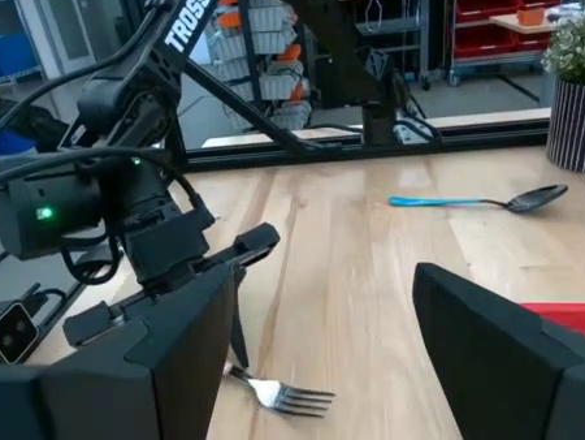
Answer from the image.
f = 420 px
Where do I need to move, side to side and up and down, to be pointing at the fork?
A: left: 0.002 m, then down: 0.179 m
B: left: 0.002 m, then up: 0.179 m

A

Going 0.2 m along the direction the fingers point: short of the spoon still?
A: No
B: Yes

B

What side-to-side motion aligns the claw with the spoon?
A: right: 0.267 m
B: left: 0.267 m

A

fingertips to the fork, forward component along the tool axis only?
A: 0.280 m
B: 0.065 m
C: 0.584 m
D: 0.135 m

D

